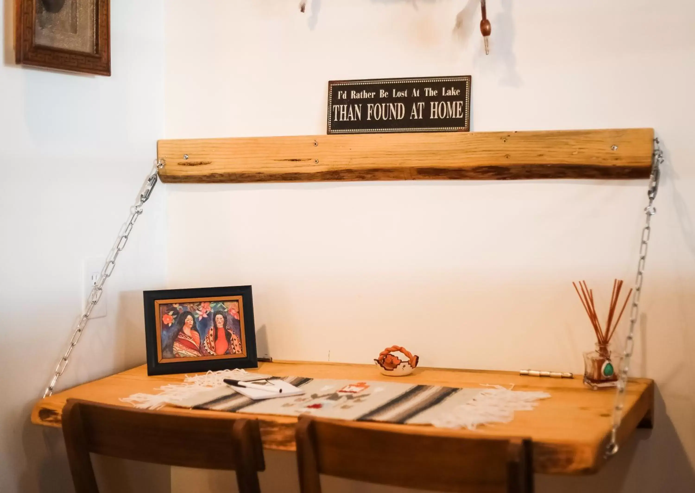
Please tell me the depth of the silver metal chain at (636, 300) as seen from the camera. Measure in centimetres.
178.7

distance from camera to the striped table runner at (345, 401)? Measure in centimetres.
179.7

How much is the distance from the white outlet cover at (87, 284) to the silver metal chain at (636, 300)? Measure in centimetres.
99.3

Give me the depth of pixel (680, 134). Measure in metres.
1.905

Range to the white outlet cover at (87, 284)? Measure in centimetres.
199.8

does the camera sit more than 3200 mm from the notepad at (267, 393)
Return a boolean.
False

